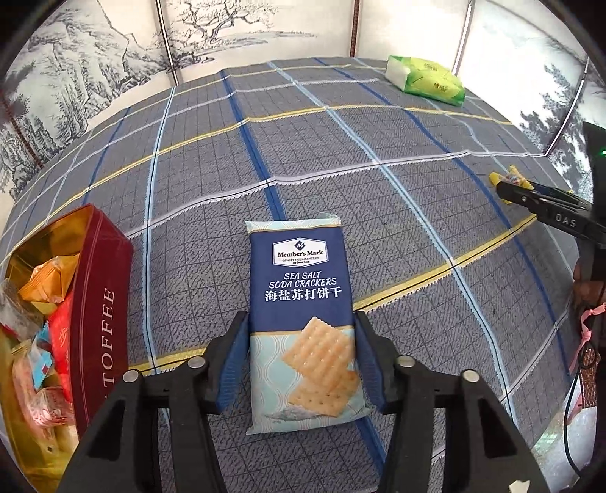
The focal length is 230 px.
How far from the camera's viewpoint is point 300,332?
4.13 inches

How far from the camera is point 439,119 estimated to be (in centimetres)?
25.2

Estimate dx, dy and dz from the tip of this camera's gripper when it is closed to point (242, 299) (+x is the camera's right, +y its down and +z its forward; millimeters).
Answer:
(-34, -11, 1)

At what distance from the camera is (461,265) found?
14.2cm

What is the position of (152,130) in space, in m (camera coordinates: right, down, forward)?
(-0.205, -0.175, 0.238)

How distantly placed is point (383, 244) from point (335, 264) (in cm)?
4.8

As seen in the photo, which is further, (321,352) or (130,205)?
(130,205)

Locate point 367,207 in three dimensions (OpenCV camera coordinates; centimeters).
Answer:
(4.9, -3.7, 16.5)

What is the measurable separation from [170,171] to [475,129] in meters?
0.43

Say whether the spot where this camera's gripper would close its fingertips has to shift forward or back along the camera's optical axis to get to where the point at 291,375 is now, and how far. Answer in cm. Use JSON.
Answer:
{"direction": "back", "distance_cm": 3.5}

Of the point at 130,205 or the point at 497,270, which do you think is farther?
the point at 130,205

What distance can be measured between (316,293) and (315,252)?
0.075ft

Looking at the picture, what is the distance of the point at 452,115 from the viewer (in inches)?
10.60

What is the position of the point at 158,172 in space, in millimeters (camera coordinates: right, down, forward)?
(-142, -85, 190)

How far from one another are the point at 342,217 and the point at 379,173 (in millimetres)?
63

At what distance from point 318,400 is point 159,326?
0.339 ft

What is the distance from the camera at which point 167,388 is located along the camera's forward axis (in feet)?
0.20

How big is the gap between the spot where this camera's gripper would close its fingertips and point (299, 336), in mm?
26

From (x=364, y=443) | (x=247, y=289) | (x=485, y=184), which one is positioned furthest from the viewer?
(x=485, y=184)

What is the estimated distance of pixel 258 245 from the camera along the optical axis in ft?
0.42

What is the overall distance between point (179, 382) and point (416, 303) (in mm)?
131

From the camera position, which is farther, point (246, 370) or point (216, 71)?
point (216, 71)

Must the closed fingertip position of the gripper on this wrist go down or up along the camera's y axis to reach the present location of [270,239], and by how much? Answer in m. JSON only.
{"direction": "up", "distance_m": 0.045}

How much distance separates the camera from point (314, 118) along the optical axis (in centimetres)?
22.6

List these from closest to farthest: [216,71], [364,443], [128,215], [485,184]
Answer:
[364,443] < [128,215] < [485,184] < [216,71]

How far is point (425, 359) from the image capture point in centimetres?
11.3

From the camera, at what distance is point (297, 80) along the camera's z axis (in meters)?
0.30
